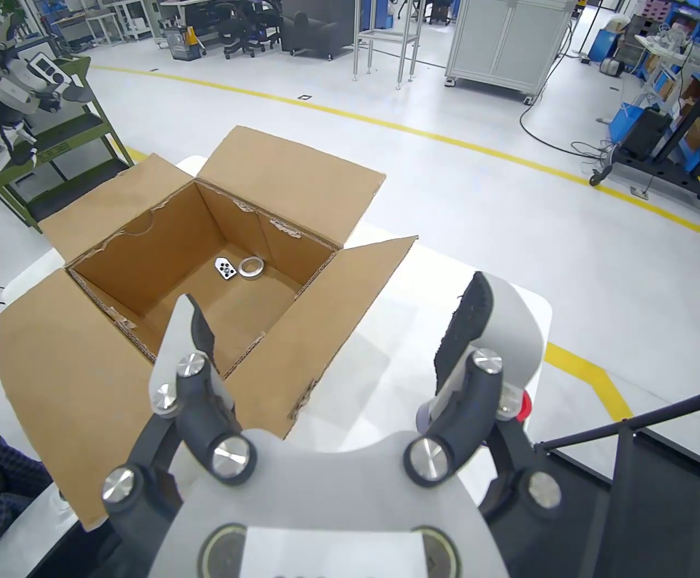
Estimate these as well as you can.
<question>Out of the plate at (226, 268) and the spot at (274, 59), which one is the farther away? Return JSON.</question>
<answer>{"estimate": "spot at (274, 59)"}</answer>
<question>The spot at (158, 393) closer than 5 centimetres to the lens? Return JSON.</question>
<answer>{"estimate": false}</answer>
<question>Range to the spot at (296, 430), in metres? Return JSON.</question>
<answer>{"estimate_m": 0.365}</answer>
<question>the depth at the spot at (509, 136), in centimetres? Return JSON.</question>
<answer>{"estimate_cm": 204.6}</answer>
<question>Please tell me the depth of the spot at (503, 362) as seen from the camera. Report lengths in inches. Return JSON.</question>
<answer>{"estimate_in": 3.1}</answer>
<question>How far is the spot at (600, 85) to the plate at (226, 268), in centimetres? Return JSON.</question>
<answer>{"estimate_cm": 482.7}</answer>
